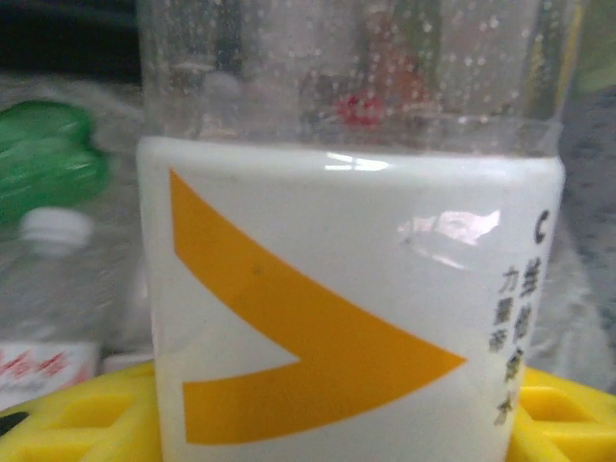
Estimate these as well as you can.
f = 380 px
From the camera's viewpoint, the closer of the spot at [89, 124] and the spot at [41, 356] is the spot at [41, 356].
From the camera's viewpoint, the closer of the spot at [146, 412] and the spot at [34, 61] is the spot at [146, 412].
From the camera's viewpoint, the closer of the spot at [31, 157] and the spot at [456, 434] is the spot at [456, 434].
The distance between the lens and the spot at [341, 228] is 43 millimeters.
In the real scene, the spot at [31, 157] and the spot at [41, 356] are separated by 104 millimeters, point to point.
The 3D distance between the spot at [89, 124] and the spot at [34, 61] comes to 72 millimeters.
